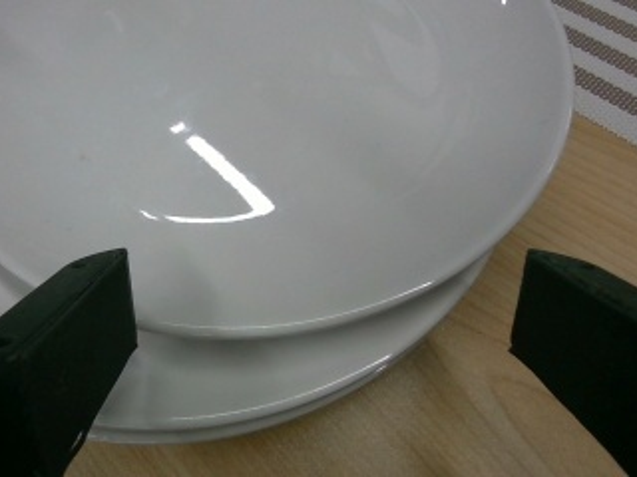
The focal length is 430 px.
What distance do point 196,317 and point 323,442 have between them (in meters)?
0.051

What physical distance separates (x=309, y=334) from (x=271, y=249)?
26 mm

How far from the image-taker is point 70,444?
0.063 metres

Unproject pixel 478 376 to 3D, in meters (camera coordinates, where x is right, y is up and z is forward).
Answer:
(0.045, -0.039, 0.124)

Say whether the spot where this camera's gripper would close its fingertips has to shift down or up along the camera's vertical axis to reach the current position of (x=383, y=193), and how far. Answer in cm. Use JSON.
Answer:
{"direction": "up", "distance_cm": 1.9}

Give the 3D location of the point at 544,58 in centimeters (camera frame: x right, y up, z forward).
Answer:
(6.4, 5.1, 12.8)

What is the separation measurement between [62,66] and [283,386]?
13.1 cm

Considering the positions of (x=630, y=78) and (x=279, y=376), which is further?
(x=630, y=78)

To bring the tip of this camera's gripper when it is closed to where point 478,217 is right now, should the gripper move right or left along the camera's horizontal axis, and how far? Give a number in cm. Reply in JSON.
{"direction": "right", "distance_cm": 3.6}

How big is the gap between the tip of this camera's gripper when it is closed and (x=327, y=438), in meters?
0.046

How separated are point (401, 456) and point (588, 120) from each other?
0.150 meters

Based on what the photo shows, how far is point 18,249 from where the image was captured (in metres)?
0.093

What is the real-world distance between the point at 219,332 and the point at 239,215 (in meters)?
0.040

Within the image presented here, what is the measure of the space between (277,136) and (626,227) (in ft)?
0.402

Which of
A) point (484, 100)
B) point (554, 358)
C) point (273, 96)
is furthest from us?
point (273, 96)

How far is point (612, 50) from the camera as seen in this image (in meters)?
0.201

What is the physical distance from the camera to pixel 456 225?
0.103 m

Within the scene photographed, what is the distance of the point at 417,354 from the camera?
0.126m

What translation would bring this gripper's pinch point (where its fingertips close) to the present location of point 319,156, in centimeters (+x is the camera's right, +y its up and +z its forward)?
(0.0, 3.2, 2.1)

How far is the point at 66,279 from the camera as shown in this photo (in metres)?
0.071

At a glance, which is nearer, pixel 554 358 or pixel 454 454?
pixel 554 358

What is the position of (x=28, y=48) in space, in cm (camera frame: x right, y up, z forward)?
(-9.9, 6.5, 14.0)

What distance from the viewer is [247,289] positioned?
0.311ft

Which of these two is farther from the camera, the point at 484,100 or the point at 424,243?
the point at 484,100

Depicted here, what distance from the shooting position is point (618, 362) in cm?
7.1

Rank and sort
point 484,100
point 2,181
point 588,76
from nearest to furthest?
point 2,181 → point 484,100 → point 588,76

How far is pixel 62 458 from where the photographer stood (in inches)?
2.40
